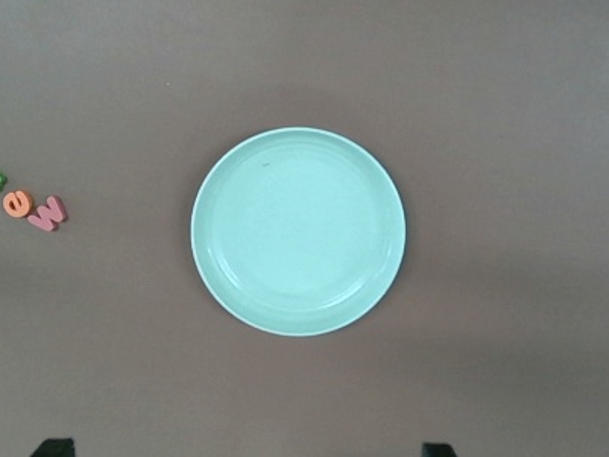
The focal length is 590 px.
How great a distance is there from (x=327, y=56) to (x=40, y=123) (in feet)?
0.91

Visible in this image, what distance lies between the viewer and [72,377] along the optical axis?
605 mm

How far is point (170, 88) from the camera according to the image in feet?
1.78

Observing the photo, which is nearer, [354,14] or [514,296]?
[354,14]

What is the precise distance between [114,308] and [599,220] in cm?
48.0

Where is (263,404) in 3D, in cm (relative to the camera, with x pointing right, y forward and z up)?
(-4.3, 60.7, -18.4)

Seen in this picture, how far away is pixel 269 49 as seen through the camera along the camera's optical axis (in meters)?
0.53

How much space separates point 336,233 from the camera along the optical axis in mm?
564

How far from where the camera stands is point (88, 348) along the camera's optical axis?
0.60 meters

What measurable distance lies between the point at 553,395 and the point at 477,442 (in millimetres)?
91

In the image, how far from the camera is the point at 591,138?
0.55 meters

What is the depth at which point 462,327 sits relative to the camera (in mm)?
584

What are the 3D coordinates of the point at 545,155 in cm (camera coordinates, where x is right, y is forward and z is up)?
(22.3, 54.9, 6.7)

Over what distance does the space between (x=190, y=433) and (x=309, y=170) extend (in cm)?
30.6

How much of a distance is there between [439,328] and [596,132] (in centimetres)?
23.4

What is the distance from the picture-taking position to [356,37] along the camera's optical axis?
1.742ft

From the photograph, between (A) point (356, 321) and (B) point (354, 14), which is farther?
(A) point (356, 321)

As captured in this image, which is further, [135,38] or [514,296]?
[514,296]

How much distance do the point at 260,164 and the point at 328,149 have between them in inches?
2.57

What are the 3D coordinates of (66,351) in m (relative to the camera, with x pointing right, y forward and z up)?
(-0.247, 0.600, -0.128)

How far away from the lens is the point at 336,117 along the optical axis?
1.790 ft
